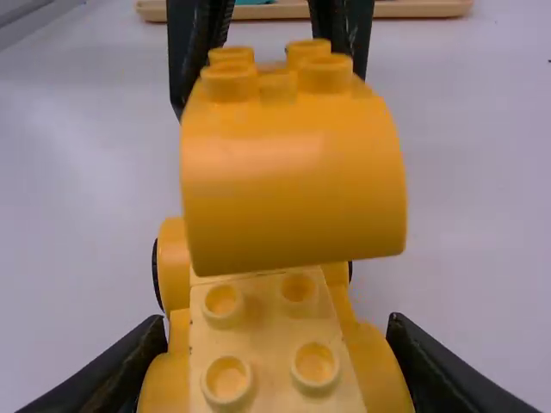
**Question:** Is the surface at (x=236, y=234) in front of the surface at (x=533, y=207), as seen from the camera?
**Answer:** yes

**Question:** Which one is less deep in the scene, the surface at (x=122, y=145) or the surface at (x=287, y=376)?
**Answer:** Going with the surface at (x=287, y=376).

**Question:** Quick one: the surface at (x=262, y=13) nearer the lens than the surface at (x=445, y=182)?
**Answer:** no

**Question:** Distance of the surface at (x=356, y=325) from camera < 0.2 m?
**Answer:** yes

